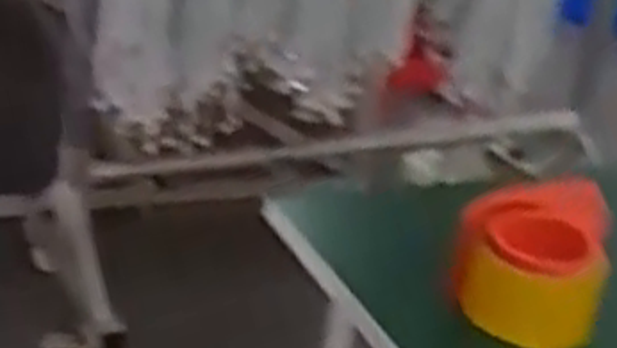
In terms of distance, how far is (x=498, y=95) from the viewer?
244.3 centimetres

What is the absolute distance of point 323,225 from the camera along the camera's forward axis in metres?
1.155

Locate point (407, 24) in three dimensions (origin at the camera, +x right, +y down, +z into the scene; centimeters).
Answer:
(19.4, -29.4, 231.3)

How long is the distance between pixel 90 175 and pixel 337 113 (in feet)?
1.598

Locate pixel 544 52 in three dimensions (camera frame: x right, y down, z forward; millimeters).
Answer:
(475, -244, 2377)

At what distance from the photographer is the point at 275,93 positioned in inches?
81.23

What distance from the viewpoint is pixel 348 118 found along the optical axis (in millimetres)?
2326

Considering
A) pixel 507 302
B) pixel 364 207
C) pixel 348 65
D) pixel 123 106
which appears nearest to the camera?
pixel 507 302

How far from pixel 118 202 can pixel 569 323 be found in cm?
162.4

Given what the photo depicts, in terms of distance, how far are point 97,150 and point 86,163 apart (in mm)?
37

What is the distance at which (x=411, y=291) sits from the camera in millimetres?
1206

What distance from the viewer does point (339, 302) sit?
952 mm

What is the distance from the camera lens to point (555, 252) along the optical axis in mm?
931

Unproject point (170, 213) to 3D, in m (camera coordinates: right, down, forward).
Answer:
(-0.282, 0.080, 2.399)

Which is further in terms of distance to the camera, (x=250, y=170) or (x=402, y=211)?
(x=250, y=170)

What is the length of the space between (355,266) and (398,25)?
1.186 m

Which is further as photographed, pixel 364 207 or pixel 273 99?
pixel 273 99

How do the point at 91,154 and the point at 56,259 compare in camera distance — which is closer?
the point at 91,154

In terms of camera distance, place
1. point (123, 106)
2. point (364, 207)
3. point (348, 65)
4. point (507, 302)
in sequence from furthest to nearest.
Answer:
1. point (348, 65)
2. point (123, 106)
3. point (364, 207)
4. point (507, 302)

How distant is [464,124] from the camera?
2.449 metres

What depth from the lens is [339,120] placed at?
2234 millimetres

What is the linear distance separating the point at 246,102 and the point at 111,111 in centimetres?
24.5

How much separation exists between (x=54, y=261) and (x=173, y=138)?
48.1cm
